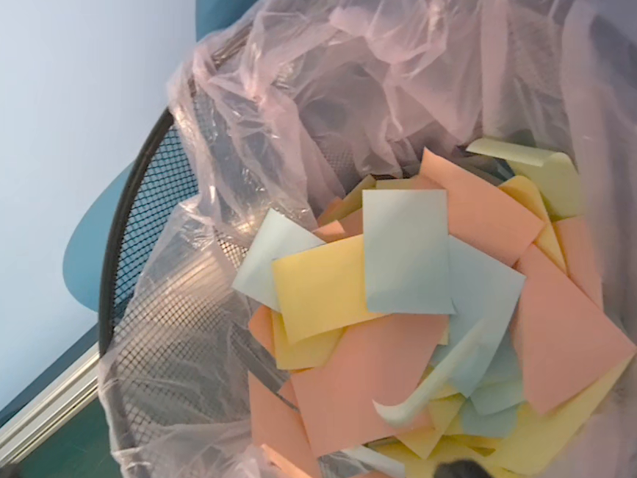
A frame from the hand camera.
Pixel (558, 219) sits 29cm from the camera.
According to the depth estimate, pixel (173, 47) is 32cm from the camera.
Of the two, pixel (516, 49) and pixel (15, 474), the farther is pixel (516, 49).
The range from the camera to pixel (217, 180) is 26cm.
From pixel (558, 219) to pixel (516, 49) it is 11cm.
